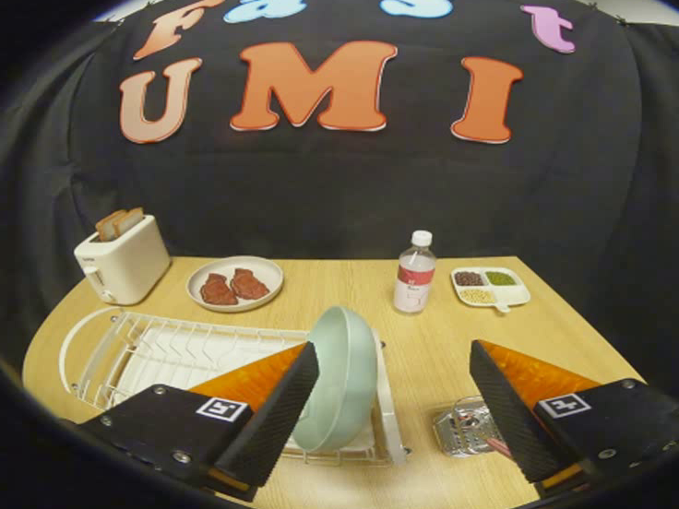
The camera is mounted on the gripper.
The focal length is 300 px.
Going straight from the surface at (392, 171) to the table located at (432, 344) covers 16.6 inches.
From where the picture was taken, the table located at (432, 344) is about 17.7 inches away.
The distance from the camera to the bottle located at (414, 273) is 18.2 inches.
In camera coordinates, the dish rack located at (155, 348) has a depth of 16.2 inches.
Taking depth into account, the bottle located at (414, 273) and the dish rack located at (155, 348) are 17.9 inches apart.
